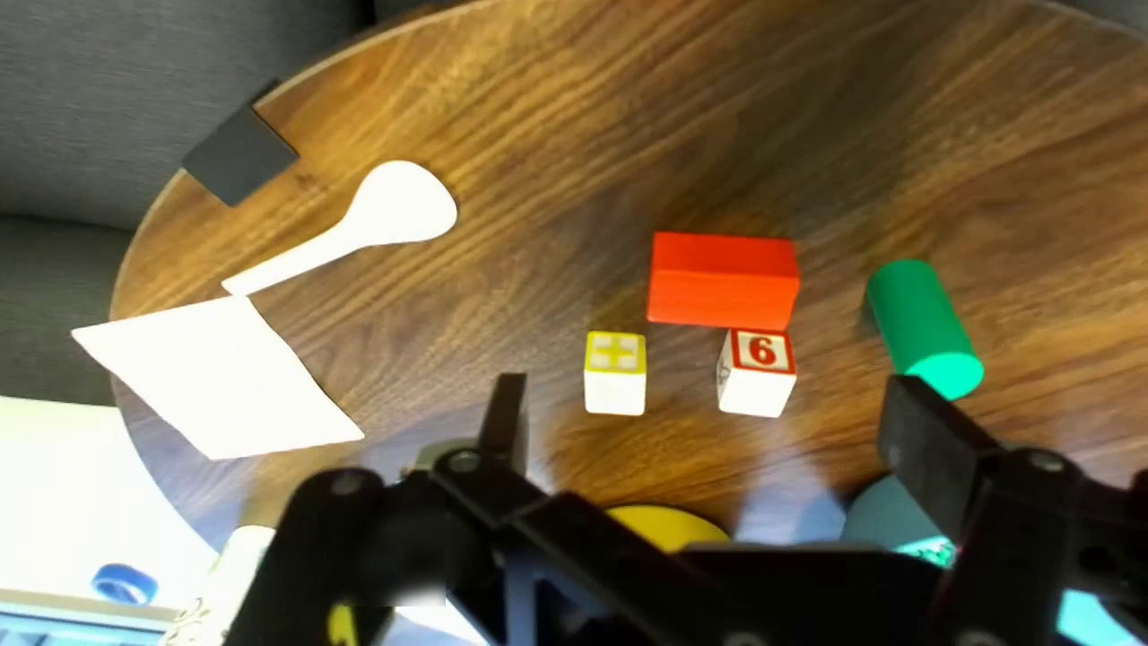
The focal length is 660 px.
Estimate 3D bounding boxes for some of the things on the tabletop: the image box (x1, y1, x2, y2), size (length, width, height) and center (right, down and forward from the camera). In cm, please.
red rectangular block: [648, 232, 800, 330]; [5.9, 2.8, 3.0]; [6.2, -2.1, 28.4] cm
white toy block: [584, 331, 647, 415]; [3.0, 2.9, 3.0]; [2.1, 2.4, 33.2] cm

